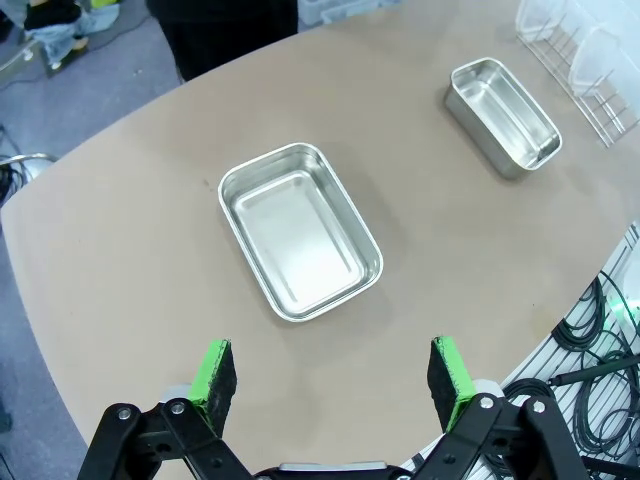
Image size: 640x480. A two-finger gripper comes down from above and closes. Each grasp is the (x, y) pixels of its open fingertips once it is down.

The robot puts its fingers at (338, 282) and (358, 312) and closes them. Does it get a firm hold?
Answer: Yes

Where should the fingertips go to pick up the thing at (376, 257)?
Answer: [[320, 208], [351, 187]]

